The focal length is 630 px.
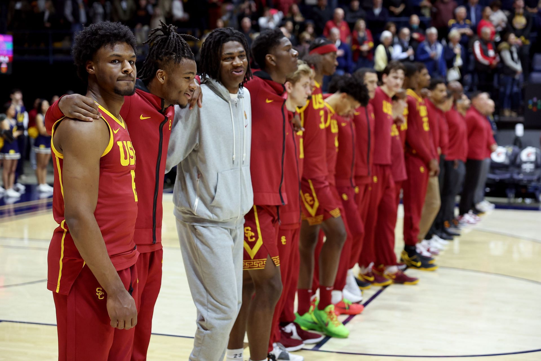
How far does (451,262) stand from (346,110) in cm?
305

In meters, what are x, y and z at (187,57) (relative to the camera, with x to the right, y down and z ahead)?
(-0.39, -0.58, 2.96)

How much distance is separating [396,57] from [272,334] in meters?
10.8

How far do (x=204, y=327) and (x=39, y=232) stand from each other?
641 centimetres

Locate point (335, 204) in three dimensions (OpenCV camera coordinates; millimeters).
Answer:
(488, 181, 4754)

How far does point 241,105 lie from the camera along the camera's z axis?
341 centimetres

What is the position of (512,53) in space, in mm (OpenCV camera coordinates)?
(5285, -2770, 13812)

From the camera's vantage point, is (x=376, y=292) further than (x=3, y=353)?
Yes

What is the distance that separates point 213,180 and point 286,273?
1088 millimetres

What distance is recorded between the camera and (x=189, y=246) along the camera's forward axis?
3250 mm

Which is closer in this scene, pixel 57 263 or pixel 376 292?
pixel 57 263

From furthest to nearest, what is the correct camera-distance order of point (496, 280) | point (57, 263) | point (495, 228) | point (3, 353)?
point (495, 228)
point (496, 280)
point (3, 353)
point (57, 263)

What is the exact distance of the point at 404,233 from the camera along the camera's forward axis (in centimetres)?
711

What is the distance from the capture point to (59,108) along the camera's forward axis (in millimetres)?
2307

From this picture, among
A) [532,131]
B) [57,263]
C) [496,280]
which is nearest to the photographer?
[57,263]

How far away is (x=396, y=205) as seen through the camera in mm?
6586

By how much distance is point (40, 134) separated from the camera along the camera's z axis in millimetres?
13289

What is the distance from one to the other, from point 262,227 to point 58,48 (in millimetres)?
15044

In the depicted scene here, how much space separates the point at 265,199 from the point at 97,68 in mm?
1464

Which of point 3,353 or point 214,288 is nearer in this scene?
point 214,288

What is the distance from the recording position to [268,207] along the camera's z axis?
367 cm

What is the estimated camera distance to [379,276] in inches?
253

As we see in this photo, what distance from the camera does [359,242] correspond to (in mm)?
5496
